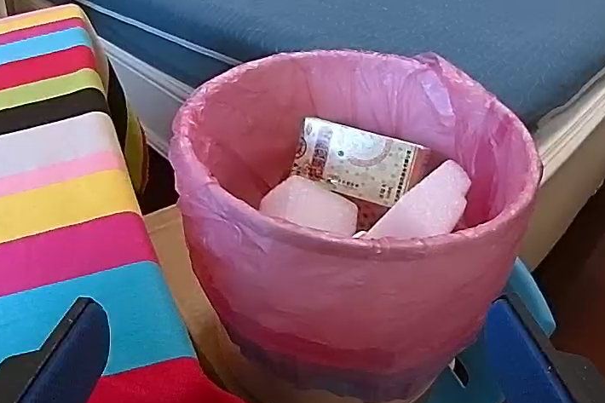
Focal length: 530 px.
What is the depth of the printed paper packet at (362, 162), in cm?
39.0
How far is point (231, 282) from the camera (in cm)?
27.4
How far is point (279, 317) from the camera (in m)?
0.261
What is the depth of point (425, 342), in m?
0.260
